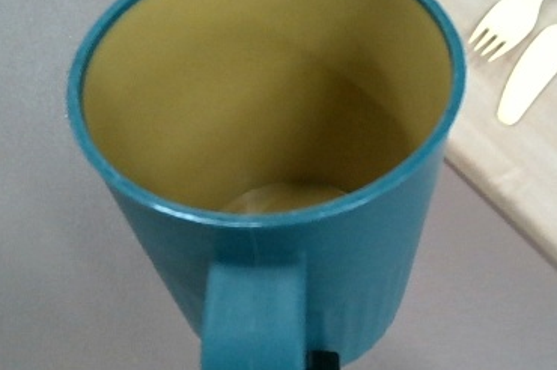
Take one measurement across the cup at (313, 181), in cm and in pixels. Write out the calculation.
Real size ≈ 6.7 cm
Opposite edges: (151, 258), (455, 114)
Apparent size = √((455 − 151)² + (258 − 114)²) = 336 px
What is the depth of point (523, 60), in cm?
33.5
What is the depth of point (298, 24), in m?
0.15
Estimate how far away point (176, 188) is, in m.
0.17
